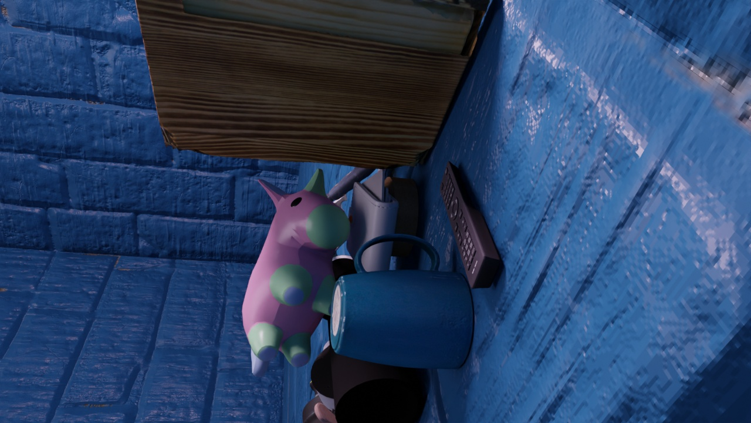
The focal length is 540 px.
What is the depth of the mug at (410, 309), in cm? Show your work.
Opposite edges: (331, 303), (473, 303)
Actual span across the view ≈ 12.0 cm
Span in pixels = 473 - 331 = 142 px
Distance from the camera = focal length × actual span / span in pixels = 540 × 12.0 / 142 = 45.6 cm
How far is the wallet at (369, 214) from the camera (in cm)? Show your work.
Opposite edges: (379, 169), (366, 271)
Actual span across the view ≈ 11.7 cm
Span in pixels = √((379 - 366)² + (271 - 169)²) = 103 px
Distance from the camera = focal length × actual span / span in pixels = 540 × 11.7 / 103 = 61.3 cm
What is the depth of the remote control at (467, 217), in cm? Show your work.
Opposite edges: (449, 162), (489, 286)
Actual span across the view ≈ 10.5 cm
Span in pixels = √((489 - 449)² + (286 - 162)²) = 130 px
Distance from the camera = focal length × actual span / span in pixels = 540 × 10.5 / 130 = 43.6 cm
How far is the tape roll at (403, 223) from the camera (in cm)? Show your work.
Opposite edges: (399, 177), (407, 256)
Actual span across the view ≈ 9.4 cm
Span in pixels = √((407 - 399)² + (256 - 177)²) = 79 px
Distance from the camera = focal length × actual span / span in pixels = 540 × 9.4 / 79 = 64.3 cm
